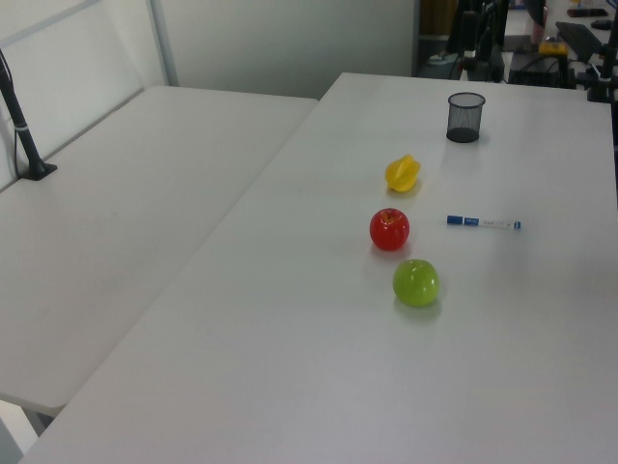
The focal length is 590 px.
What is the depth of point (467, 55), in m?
1.033
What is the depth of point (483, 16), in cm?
101.5
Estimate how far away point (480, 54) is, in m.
1.118
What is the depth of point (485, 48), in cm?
110.8
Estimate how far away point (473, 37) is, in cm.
99.5
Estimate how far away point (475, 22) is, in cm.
98.4
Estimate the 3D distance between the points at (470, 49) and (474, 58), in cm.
2.0
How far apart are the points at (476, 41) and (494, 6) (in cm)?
11.2
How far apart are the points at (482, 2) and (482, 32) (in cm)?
4.8
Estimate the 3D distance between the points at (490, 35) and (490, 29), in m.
0.016
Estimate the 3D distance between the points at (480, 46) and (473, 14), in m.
0.138
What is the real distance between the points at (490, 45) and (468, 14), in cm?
13.6
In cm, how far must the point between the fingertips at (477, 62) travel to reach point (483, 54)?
4.3
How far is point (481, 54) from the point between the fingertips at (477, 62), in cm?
4.3
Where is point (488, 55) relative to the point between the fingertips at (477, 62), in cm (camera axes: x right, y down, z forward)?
2.8, -2.0, 2.7
